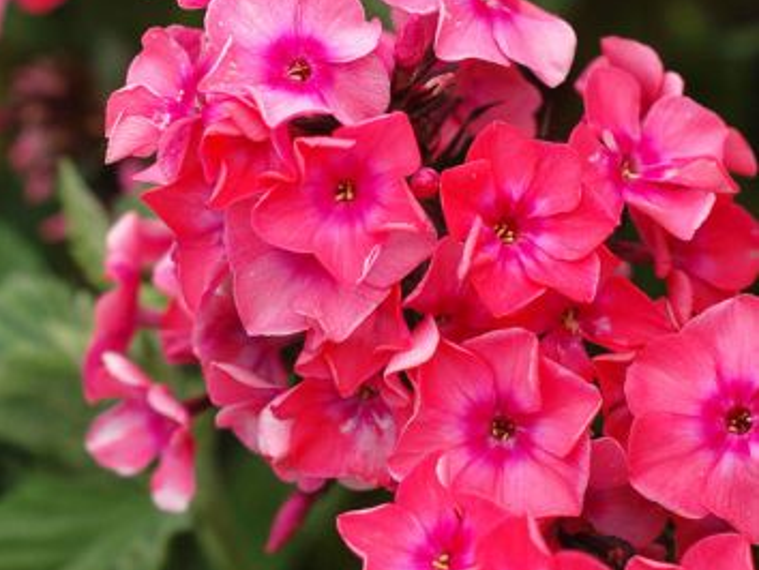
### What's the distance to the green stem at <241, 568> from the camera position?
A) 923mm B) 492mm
B) 492mm

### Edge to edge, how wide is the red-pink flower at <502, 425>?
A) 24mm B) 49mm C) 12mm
A) 24mm

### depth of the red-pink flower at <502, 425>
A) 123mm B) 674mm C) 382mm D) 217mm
C) 382mm

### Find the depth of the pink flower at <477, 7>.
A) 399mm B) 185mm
A) 399mm

